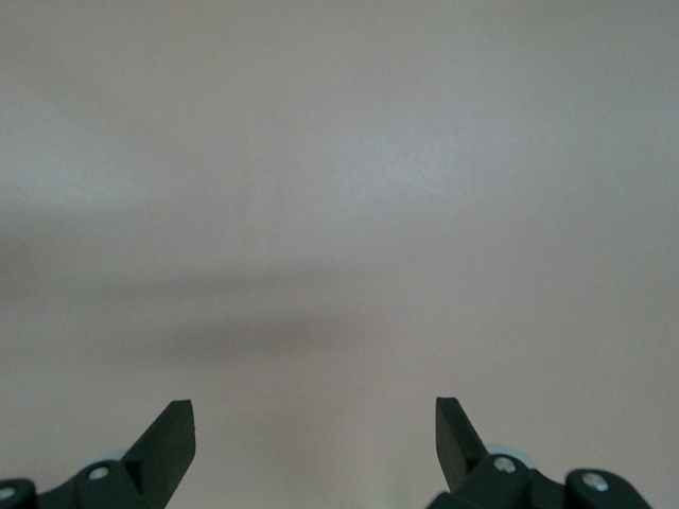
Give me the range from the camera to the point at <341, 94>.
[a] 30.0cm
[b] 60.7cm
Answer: b
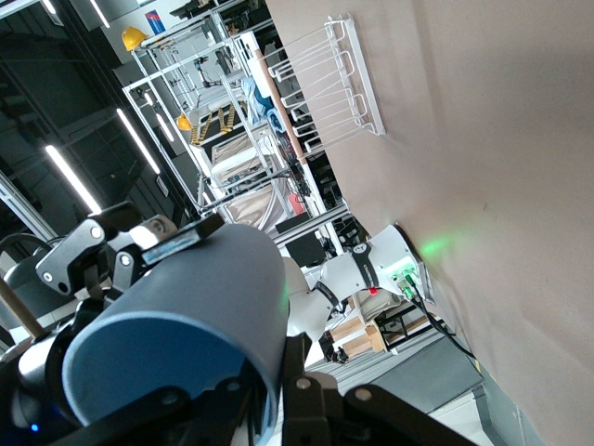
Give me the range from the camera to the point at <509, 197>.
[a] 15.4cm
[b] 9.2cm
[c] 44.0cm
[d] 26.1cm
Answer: c
